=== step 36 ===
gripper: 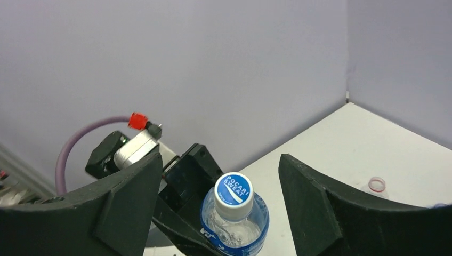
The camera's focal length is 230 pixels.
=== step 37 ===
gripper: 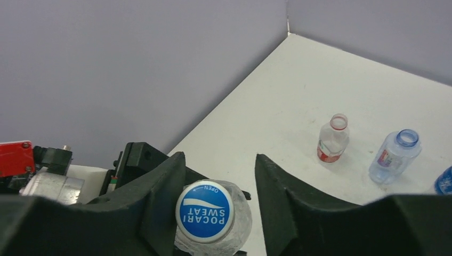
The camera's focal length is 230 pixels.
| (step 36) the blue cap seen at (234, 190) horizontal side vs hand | Right |
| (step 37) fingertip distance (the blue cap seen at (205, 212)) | 2 in |
